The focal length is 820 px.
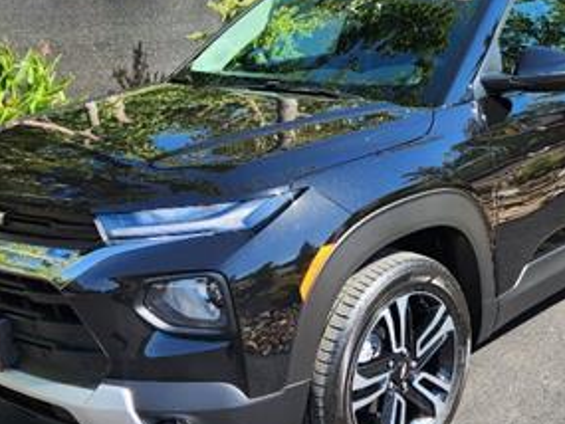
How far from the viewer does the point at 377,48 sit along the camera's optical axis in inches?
130

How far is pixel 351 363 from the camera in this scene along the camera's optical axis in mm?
2580

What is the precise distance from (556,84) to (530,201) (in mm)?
508

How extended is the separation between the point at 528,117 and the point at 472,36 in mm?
388

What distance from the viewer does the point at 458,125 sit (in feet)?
9.54

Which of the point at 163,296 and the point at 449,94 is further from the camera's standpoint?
the point at 449,94

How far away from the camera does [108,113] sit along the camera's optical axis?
3223 mm

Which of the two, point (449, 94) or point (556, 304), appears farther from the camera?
point (556, 304)

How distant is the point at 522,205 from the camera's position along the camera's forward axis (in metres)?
3.16

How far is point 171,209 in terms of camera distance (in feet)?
7.73

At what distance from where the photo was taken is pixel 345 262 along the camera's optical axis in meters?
2.52

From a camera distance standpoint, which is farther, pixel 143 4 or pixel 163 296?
pixel 143 4

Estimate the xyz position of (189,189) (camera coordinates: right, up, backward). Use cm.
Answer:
(-26, 7, -239)

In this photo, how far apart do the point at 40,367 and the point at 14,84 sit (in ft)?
19.4

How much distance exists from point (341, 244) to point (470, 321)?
2.87 ft

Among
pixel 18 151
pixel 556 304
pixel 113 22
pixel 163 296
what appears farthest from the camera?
pixel 113 22

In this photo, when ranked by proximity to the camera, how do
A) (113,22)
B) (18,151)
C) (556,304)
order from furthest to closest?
(113,22) > (556,304) > (18,151)

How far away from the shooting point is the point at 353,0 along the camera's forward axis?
361 cm

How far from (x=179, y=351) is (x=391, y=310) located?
31.0 inches

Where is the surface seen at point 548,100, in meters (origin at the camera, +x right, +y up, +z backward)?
(1.08, 0.46, -3.23)

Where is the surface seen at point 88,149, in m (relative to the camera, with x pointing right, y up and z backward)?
(-0.64, 0.21, -2.75)

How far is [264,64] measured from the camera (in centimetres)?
362

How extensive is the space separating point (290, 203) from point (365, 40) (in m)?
1.22
